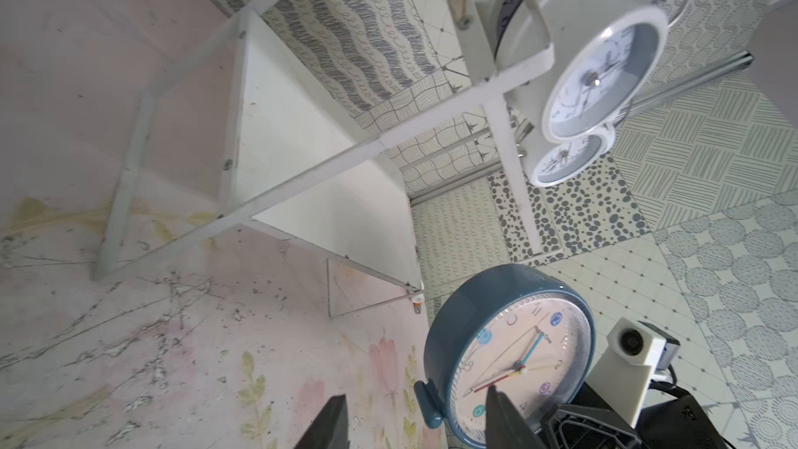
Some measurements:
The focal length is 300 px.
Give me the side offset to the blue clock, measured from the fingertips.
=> Right by 0.061 m.
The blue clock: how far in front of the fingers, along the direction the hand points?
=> About 0.088 m.
